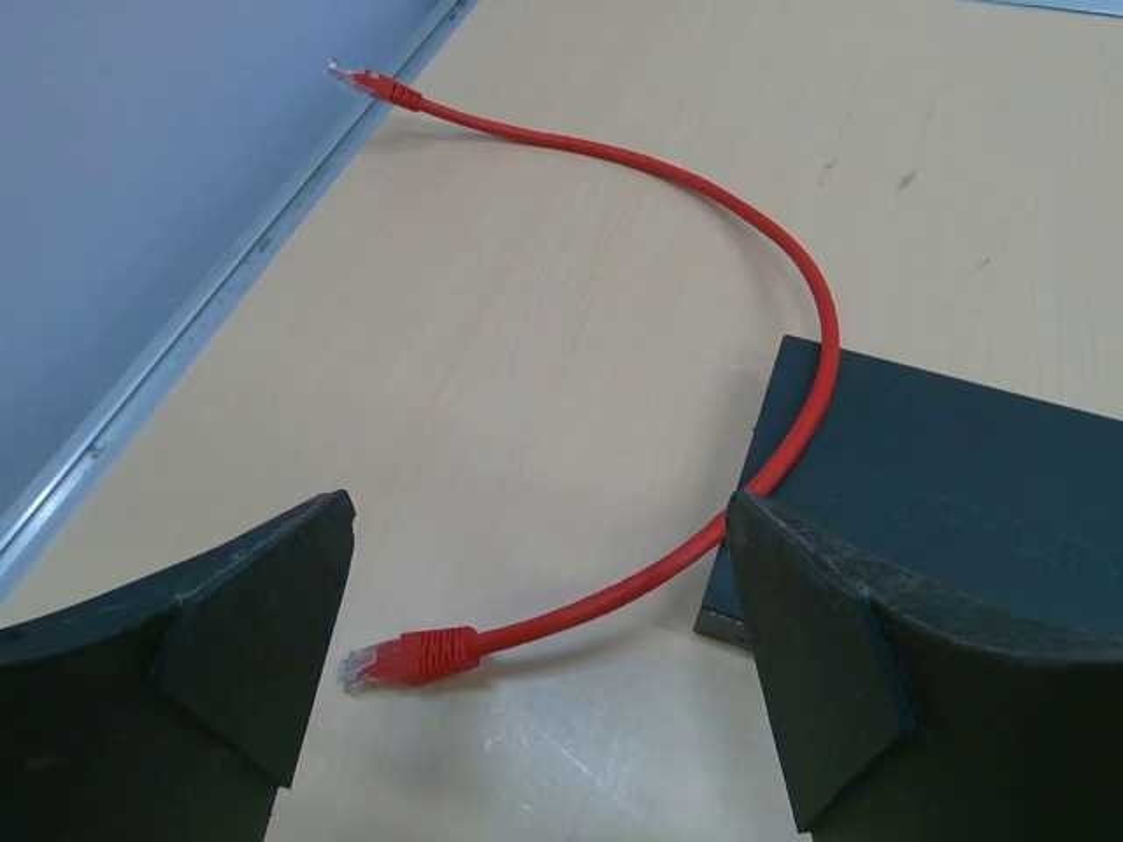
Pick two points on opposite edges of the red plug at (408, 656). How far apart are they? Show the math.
Actual size ≈ 1.5 cm
Endpoints: (405, 634), (413, 687)
Apparent size = √((413 − 405)² + (687 − 634)²) = 54 px
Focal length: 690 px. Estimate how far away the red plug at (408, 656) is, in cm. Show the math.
Depth = focal length × actual size ÷ apparent size = 690 × 1.5 ÷ 54 = 19.2 cm
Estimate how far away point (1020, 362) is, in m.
0.244
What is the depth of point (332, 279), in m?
0.293
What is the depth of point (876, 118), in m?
0.324
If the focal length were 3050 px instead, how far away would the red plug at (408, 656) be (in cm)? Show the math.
Depth = focal length × actual size ÷ apparent size = 3050 × 1.5 ÷ 54 = 84.7 cm
